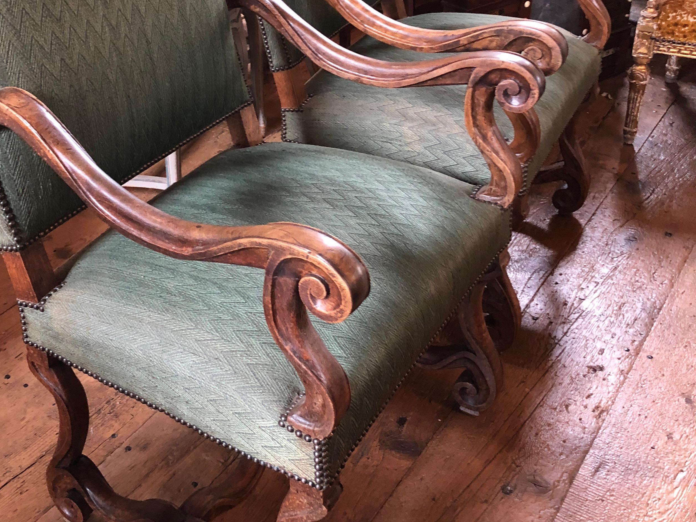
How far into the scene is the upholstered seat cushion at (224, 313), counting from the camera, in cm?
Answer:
167 centimetres
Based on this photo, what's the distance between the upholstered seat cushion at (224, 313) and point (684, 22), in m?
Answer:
1.86 metres
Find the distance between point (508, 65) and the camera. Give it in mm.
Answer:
1871 millimetres
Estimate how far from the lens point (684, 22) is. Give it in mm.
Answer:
3052 millimetres
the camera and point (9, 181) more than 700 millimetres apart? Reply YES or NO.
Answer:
YES
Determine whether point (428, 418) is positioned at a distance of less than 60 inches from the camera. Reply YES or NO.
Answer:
NO
